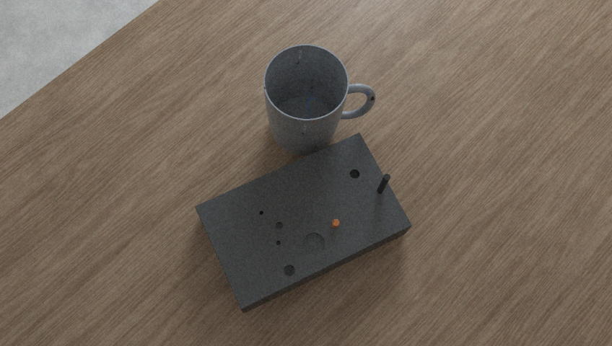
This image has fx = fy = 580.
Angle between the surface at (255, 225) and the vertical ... 90 degrees
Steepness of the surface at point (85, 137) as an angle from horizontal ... 0 degrees
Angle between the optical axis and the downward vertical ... 20 degrees
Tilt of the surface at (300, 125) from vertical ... 1 degree
